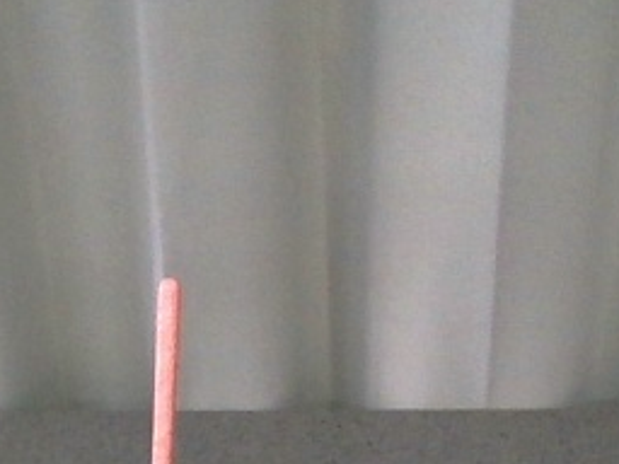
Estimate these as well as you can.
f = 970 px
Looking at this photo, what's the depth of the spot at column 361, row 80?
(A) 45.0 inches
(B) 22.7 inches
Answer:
(B)
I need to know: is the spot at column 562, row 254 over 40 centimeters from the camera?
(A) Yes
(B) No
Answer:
(A)
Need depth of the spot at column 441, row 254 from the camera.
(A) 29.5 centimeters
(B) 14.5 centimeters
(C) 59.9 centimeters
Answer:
(C)
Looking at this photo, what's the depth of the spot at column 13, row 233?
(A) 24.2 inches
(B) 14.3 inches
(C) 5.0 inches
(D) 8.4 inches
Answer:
(A)
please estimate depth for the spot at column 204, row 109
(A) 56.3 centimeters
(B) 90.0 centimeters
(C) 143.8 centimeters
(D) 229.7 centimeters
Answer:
(A)
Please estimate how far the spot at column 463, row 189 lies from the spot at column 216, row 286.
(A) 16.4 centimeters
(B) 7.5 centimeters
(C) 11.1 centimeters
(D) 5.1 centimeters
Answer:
(A)
